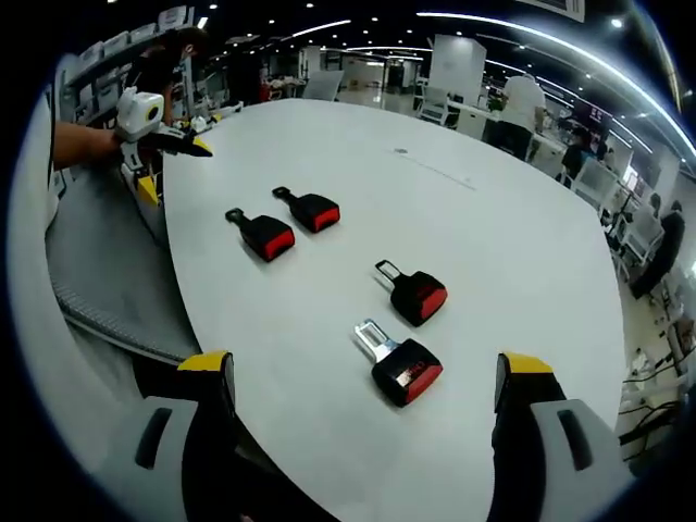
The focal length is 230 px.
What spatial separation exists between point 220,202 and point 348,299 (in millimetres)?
331

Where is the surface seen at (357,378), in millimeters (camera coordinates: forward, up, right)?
(195, -110, 3)

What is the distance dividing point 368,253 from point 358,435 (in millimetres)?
225

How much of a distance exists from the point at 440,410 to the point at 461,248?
0.821ft

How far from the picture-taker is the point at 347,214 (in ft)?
1.25

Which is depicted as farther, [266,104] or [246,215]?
[266,104]

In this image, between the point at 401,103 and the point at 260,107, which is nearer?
the point at 260,107

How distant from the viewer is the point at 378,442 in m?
0.15

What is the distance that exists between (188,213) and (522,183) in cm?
101.0

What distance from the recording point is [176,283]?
255 millimetres

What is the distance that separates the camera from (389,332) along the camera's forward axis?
0.23m

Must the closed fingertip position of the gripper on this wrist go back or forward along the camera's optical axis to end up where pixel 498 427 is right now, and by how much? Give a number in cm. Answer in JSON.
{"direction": "back", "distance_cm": 6.6}

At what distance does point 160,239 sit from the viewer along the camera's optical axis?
0.32 m

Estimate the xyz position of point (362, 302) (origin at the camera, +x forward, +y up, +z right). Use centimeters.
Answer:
(25.8, -4.8, 0.9)

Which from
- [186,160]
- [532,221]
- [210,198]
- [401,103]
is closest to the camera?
[210,198]

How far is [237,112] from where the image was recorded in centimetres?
120.3

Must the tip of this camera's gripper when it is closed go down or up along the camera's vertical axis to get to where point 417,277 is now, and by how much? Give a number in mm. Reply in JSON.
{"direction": "up", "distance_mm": 42}

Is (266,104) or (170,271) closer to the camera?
(170,271)

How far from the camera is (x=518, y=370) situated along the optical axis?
74 millimetres

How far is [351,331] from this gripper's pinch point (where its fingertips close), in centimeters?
10.7

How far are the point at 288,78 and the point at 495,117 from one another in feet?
10.59

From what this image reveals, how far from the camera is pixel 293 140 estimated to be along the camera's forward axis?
2.211 feet

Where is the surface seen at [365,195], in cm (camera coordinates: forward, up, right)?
(43.4, 12.6, 2.2)

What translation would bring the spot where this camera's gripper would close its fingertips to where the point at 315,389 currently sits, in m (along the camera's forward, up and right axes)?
(0.059, -0.055, -0.039)

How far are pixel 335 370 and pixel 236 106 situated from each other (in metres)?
1.62

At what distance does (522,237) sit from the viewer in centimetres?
39.2

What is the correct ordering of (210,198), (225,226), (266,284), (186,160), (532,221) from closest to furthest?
(266,284), (225,226), (210,198), (532,221), (186,160)
